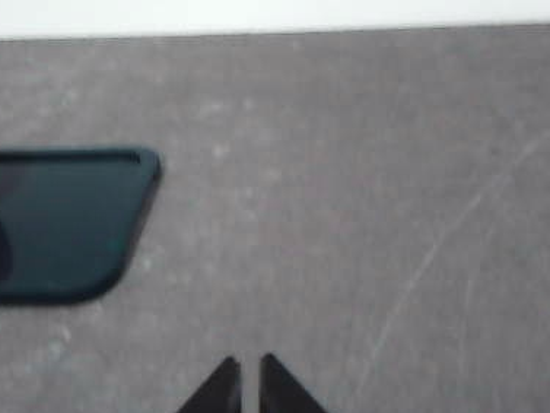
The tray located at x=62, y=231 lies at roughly 37.2 centimeters from the camera.
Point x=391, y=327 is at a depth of 30.4 centimeters.
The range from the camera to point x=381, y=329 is 30.3 centimeters.
